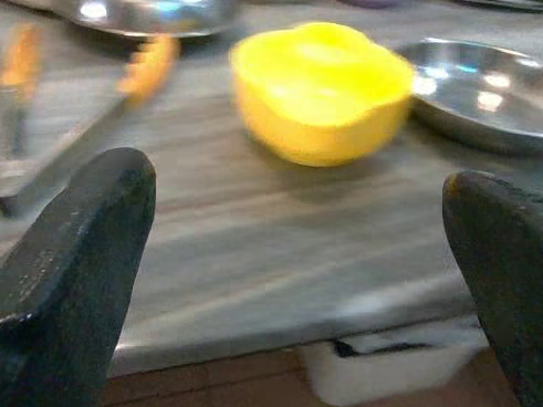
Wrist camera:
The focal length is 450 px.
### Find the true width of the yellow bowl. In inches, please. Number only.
4.1

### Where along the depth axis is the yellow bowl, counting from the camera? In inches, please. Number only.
11.5

